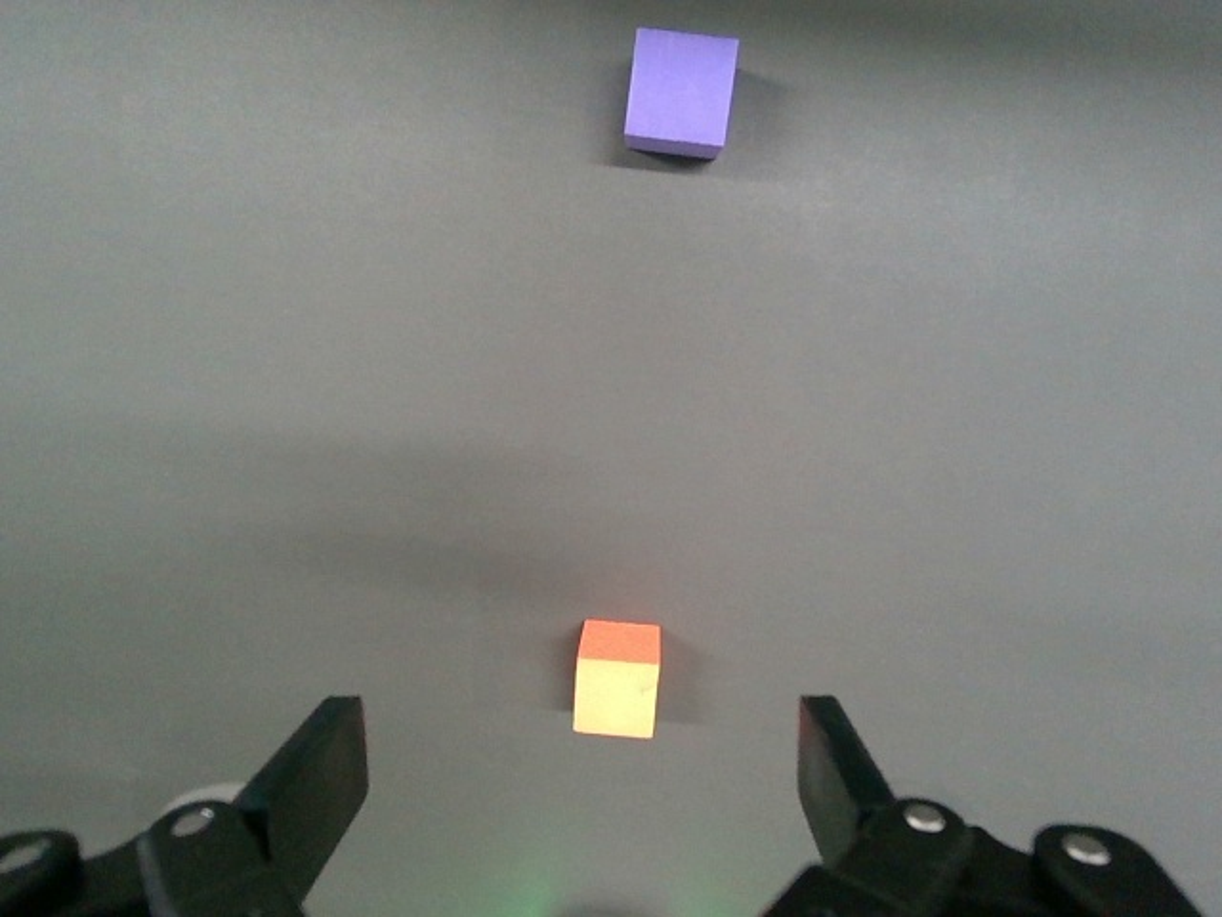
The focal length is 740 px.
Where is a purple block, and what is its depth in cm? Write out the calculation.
Pixel: (680, 90)
Edge pixels: (631, 87), (730, 99)
Apparent size = √((730 - 631)² + (99 - 87)²) = 100 px
Actual size ≈ 6.0 cm
Depth = focal length × actual size / apparent size = 740 × 6.0 / 100 = 44.4 cm
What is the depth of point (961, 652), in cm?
58.4
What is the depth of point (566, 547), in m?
0.579
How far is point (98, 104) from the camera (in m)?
0.513
